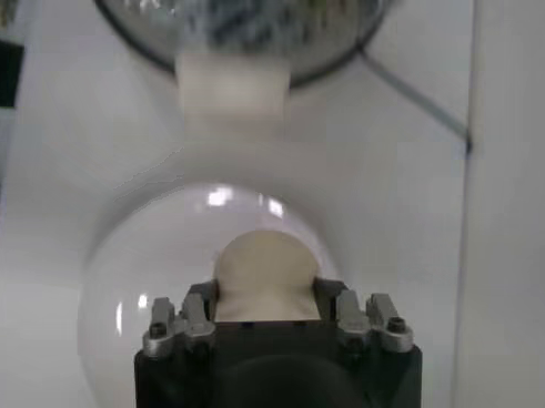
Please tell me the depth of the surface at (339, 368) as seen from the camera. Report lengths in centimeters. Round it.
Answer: 13 centimeters or so.
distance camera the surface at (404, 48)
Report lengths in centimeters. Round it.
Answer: Roughly 52 centimeters.
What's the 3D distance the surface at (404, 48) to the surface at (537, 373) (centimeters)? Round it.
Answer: The distance is about 43 centimeters.
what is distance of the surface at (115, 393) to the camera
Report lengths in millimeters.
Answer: 405 millimeters, roughly.
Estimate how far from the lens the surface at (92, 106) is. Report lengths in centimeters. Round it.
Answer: The surface at (92, 106) sits about 45 centimeters away.
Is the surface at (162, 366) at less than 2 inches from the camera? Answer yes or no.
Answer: No.
